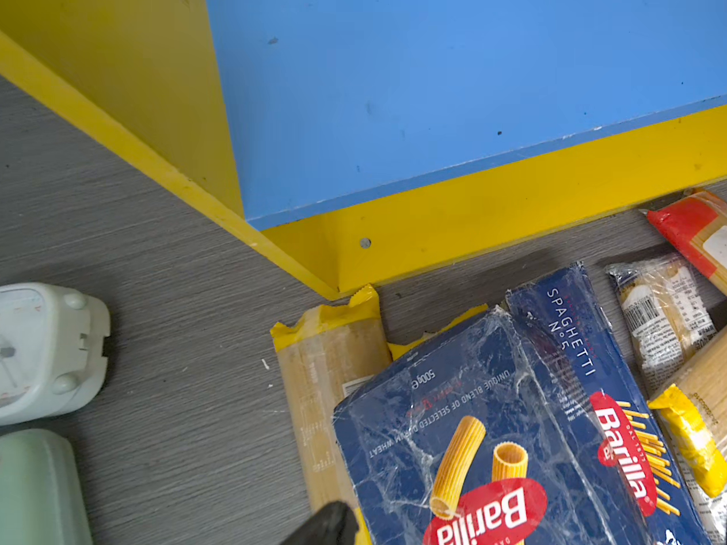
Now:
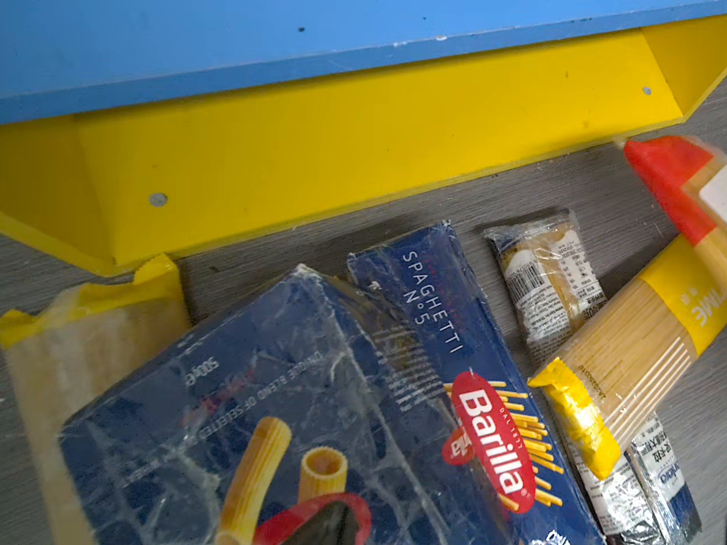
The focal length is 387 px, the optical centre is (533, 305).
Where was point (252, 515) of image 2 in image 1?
[456, 487]
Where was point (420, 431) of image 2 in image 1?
[582, 437]
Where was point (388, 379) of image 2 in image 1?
[559, 395]
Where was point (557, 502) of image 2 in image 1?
[675, 512]
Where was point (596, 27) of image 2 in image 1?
[724, 101]
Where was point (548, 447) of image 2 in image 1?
[667, 463]
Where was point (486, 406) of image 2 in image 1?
[615, 422]
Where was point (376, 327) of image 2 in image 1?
[545, 353]
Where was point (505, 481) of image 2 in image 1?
[633, 488]
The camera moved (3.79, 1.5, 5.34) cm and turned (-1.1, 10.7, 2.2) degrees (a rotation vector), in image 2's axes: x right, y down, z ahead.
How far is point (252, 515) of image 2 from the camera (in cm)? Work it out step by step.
Same point in image 1: (456, 487)
Lens distortion: small, but non-square pixels can throw off triangulation
Estimated depth: about 17.0 cm
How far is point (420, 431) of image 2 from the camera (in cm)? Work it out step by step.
Same point in image 1: (582, 437)
Lens distortion: small, but non-square pixels can throw off triangulation
Estimated depth: about 17.1 cm
